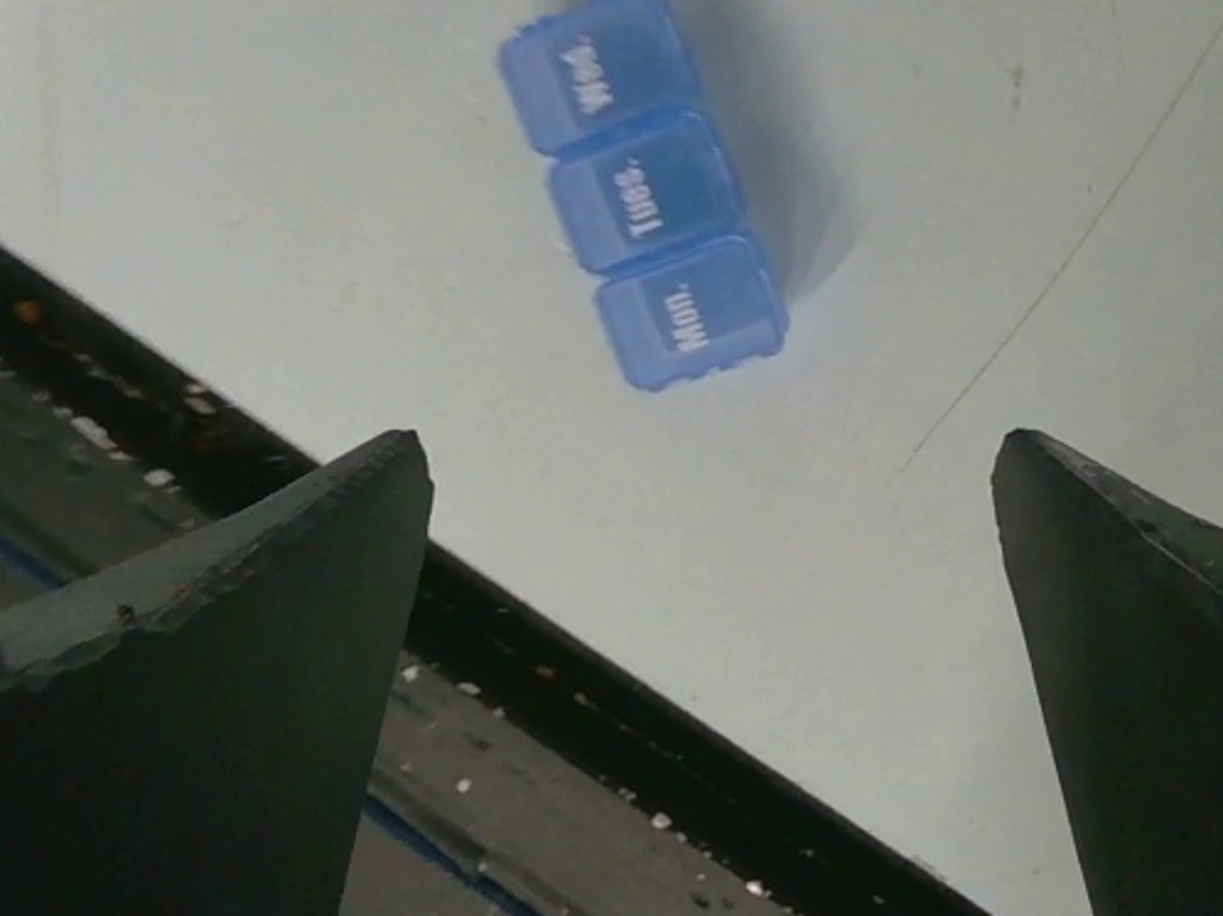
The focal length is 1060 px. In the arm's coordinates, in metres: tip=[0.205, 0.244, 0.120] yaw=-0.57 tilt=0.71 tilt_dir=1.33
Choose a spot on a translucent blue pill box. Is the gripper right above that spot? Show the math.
Translucent blue pill box: at (642, 195)
Spot straight below the gripper: (835, 310)
Error right in the image ≈ -0.039 m
Error up in the image ≈ 0.029 m
Image right, in the arm's axes = (cos(yaw), sin(yaw)) = (cos(-0.57), sin(-0.57)) = (0.842, -0.540)
Image up, in the arm's axes = (-sin(yaw), cos(yaw)) = (0.540, 0.842)
Move = error right × image right + error up × image up = -0.039 × (0.842, -0.540) + 0.029 × (0.540, 0.842) = (-0.017, 0.045) m
Goal = tip + move = (0.205, 0.244) + (-0.017, 0.045) = (0.188, 0.289) m
Distance to move = √((-0.017)² + 0.045²) = 0.048 m
Lined up (within 0.02 m)? 0.048 ≥ 0.02, so no
